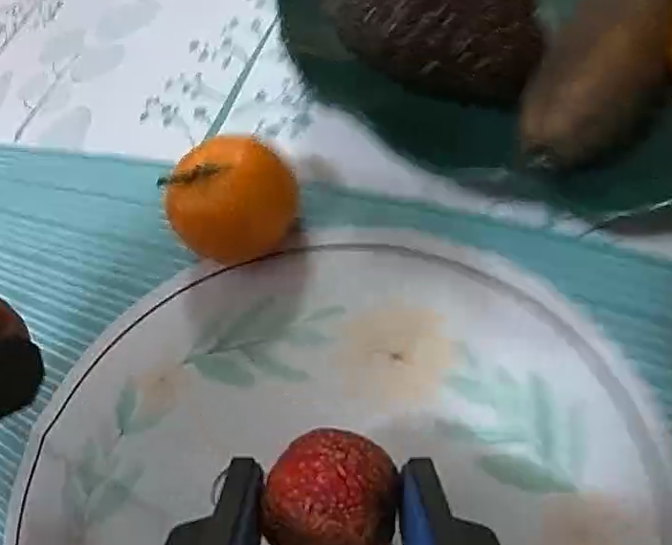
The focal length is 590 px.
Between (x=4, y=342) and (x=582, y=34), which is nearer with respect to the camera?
(x=4, y=342)

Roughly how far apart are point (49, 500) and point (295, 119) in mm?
157

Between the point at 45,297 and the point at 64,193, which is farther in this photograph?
the point at 64,193

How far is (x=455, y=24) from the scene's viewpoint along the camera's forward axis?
151 mm

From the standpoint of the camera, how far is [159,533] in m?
0.147

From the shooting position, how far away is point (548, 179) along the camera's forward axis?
0.142 m

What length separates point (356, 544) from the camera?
0.098 m

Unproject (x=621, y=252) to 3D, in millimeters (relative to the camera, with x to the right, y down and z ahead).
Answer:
(80, -7, 150)

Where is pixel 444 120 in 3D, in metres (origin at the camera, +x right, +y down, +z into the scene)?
(0.032, -0.046, 0.170)

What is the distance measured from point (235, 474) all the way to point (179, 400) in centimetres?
6.6

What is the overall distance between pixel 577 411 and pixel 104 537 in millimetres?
137

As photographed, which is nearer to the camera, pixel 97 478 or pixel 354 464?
pixel 354 464

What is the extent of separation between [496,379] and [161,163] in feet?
0.488

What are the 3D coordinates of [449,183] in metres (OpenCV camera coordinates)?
(0.035, -0.028, 0.176)

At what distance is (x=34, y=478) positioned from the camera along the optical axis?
16.7 cm

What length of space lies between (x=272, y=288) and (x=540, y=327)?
0.079m

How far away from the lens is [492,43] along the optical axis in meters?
0.152

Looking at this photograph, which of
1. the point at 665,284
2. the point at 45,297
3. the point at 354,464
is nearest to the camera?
the point at 354,464

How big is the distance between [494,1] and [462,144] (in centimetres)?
4.3

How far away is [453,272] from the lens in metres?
0.161

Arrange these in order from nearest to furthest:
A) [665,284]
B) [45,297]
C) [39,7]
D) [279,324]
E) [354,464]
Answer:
[354,464] → [665,284] → [279,324] → [45,297] → [39,7]

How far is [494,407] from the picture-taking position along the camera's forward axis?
140 mm

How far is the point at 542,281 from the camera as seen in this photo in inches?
6.01
